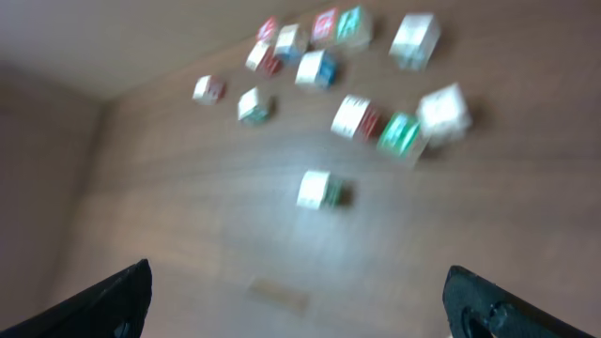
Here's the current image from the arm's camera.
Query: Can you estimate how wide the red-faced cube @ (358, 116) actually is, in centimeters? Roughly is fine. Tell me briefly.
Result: The physical width of the red-faced cube @ (358, 116) comes out to 4 centimeters.
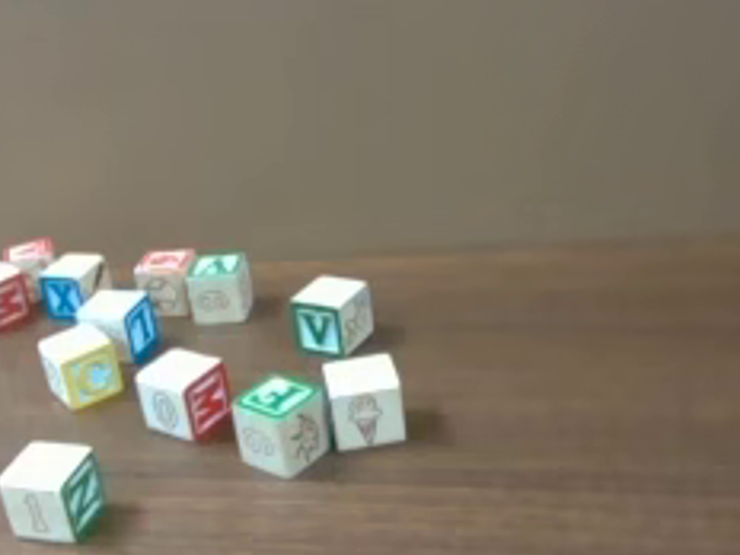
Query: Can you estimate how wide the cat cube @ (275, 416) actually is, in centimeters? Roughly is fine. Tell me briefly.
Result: The physical width of the cat cube @ (275, 416) comes out to 4 centimeters.
